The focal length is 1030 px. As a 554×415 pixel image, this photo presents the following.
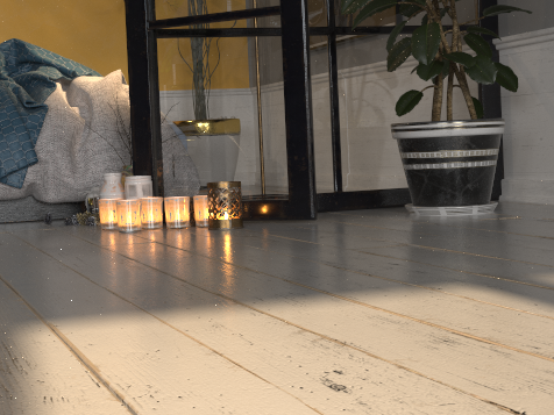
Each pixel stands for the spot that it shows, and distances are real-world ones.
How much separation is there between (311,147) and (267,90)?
0.76 ft

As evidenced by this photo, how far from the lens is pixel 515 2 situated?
376 centimetres

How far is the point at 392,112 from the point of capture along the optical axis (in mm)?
3735

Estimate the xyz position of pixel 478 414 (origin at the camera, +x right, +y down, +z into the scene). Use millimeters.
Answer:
(180, 185, 951)

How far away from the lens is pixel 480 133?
3214mm

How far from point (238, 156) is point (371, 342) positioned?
200cm

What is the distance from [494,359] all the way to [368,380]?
0.17 meters

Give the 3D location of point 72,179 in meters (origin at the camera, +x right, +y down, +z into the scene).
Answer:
(-0.73, -0.10, 3.65)

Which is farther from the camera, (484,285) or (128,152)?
(128,152)

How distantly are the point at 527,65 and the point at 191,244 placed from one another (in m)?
1.65

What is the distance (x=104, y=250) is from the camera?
2.58 meters

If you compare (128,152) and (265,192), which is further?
(128,152)

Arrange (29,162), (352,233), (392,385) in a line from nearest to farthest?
(392,385)
(352,233)
(29,162)

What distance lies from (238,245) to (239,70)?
852mm

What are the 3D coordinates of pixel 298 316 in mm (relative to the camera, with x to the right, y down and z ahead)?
(30, 158, 1506)

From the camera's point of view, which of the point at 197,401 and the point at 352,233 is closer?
the point at 197,401

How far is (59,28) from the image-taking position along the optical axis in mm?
5901

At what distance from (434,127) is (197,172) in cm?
76

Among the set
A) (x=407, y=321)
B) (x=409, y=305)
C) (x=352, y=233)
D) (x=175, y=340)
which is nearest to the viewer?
(x=175, y=340)

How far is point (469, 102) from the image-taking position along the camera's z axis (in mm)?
3326

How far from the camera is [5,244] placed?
9.36ft

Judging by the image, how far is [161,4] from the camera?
333cm

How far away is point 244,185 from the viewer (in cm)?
325
